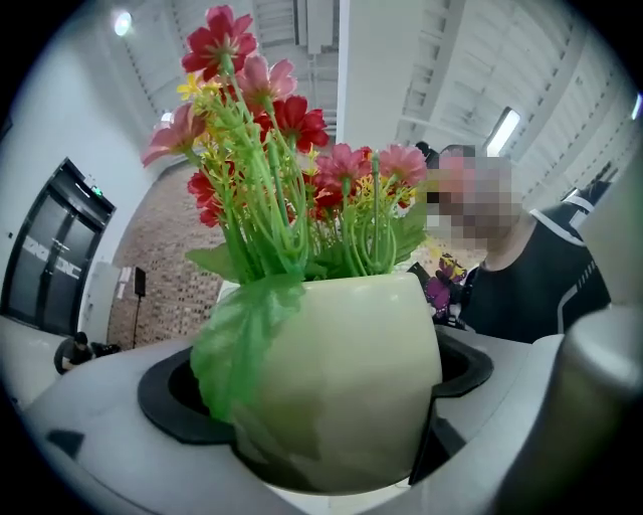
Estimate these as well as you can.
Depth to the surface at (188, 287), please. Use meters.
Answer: ~1.68 m
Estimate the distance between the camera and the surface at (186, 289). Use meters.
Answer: ~1.67 m
